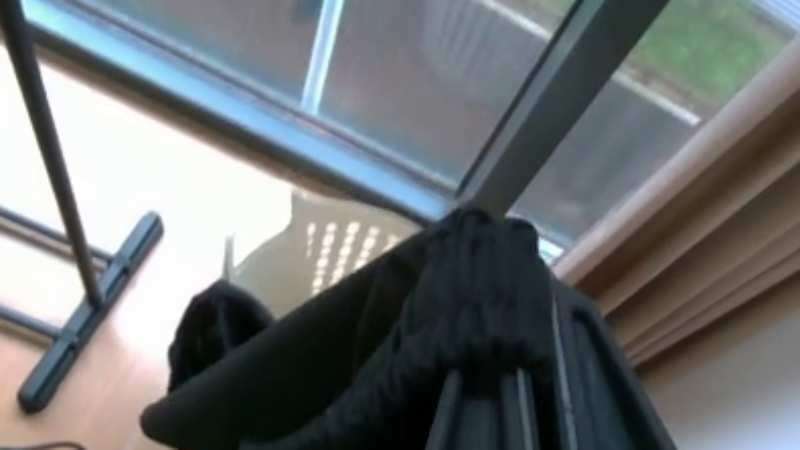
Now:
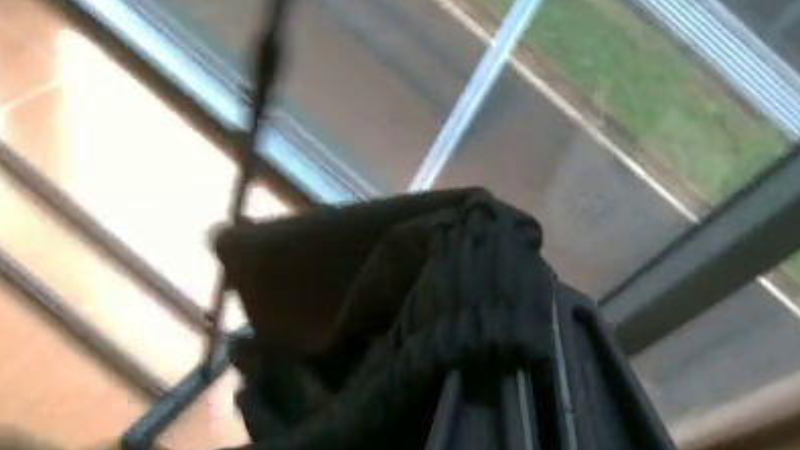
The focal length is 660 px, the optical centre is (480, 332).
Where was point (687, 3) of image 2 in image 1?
out of view
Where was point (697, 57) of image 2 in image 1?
out of view
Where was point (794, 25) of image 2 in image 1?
out of view
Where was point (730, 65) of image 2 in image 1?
out of view
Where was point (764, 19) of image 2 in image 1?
out of view
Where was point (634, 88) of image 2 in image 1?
out of view
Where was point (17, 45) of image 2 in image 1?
out of view
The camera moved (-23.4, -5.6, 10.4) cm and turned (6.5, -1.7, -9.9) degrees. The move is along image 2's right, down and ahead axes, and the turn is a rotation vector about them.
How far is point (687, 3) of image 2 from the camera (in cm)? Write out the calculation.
Match in image 1: out of view, so can't triangulate
Depth: about 90.1 cm
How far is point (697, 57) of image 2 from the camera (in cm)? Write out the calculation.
Match in image 1: out of view, so can't triangulate
Depth: about 94.5 cm
